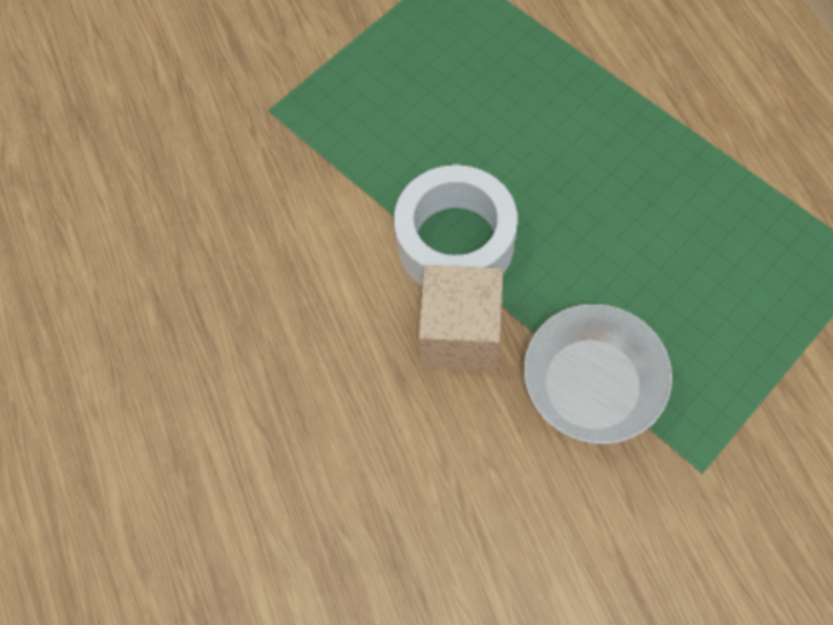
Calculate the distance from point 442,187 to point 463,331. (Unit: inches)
6.3
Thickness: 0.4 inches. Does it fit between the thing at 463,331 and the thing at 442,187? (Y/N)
N.
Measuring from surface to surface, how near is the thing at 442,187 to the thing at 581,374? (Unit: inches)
2.7
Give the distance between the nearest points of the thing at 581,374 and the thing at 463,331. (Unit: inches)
0.9
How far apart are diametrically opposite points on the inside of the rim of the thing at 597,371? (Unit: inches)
4.7
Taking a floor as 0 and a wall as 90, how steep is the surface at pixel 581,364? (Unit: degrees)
0
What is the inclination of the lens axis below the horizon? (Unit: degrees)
67
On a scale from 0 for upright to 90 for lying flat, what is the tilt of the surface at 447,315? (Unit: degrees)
90
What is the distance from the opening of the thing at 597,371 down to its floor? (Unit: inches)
1.3
